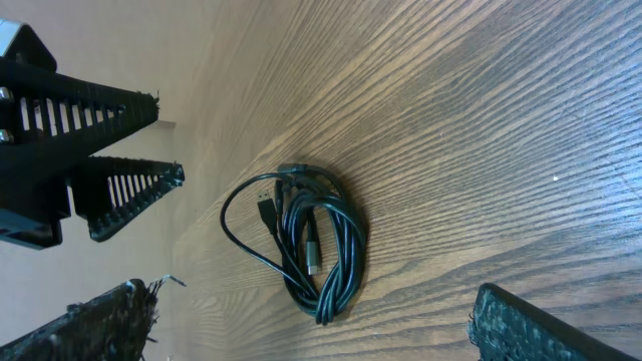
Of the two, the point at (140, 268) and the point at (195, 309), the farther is the point at (140, 268).
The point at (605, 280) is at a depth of 12.3 centimeters.
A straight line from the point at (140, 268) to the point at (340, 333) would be 83.1 centimeters long.
